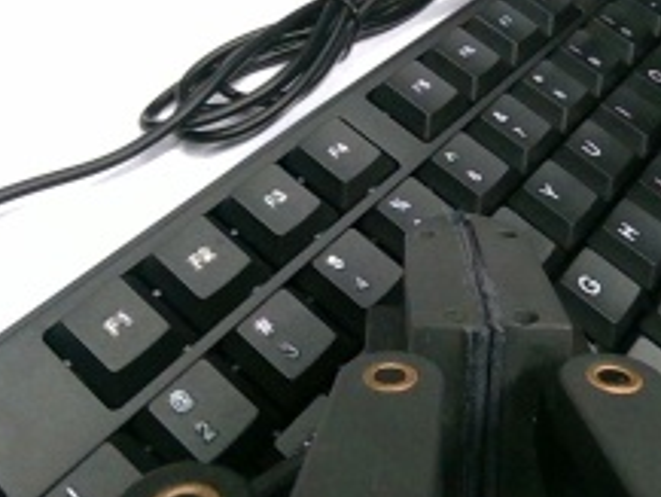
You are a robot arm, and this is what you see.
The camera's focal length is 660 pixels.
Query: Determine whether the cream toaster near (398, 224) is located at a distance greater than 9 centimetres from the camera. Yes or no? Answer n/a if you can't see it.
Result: n/a
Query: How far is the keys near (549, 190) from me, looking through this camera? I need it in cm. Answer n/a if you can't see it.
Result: 14.4 centimetres
